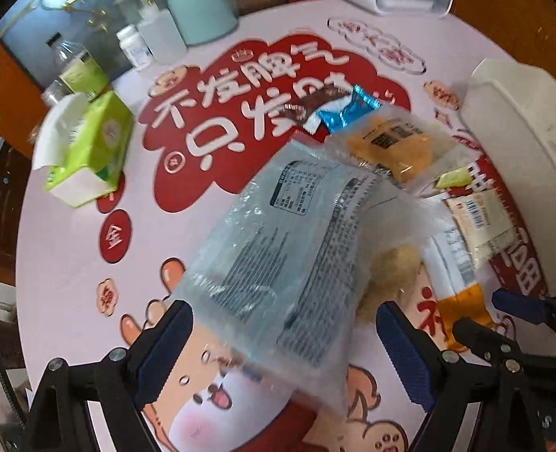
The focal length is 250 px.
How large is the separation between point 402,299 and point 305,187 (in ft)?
0.388

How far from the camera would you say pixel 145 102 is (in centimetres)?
31.7

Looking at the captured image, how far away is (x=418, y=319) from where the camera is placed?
0.164m

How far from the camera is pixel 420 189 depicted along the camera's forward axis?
0.156 meters

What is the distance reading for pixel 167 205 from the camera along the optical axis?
0.772 ft

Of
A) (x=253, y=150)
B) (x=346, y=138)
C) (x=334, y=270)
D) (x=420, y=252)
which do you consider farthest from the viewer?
(x=253, y=150)

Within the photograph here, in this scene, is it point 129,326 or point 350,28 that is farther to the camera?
point 350,28

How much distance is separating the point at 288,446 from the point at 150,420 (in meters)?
0.132

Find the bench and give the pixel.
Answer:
[61,269]

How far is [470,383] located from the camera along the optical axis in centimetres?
4.7

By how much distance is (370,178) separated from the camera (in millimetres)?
125

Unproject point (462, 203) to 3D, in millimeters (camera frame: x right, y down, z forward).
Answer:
(164, -22, 177)

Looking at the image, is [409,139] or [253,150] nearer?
[409,139]

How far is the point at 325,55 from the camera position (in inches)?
11.53

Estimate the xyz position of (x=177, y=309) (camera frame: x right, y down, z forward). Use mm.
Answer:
(-43, 36, 97)

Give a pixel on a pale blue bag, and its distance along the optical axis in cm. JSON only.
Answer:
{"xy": [283, 261], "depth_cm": 12.9}

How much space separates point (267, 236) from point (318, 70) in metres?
0.261

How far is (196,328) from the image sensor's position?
0.616 feet

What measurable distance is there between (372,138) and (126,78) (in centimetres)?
49.8
